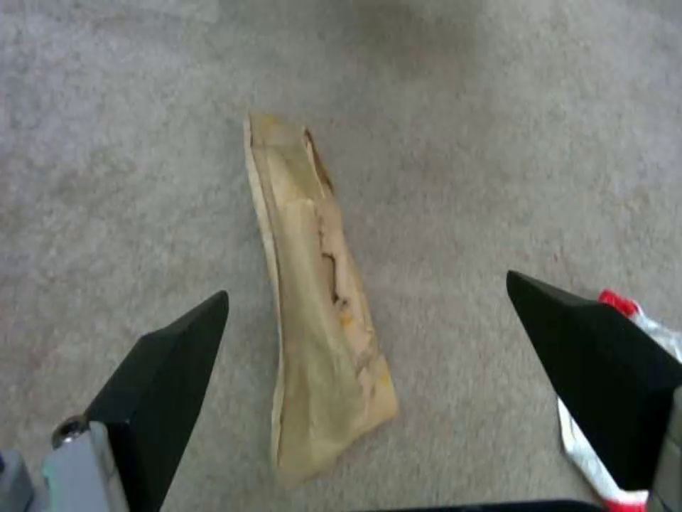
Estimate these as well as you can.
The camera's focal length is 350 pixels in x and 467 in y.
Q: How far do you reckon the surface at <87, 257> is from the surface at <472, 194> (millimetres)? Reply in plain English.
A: Somewhere around 300 millimeters.
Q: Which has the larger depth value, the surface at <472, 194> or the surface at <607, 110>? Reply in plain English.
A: My answer is the surface at <607, 110>.
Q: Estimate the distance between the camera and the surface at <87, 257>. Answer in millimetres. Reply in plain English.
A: Maybe 217 millimeters.
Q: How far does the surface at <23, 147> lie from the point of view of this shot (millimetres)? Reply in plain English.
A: Roughly 225 millimeters from the viewpoint.
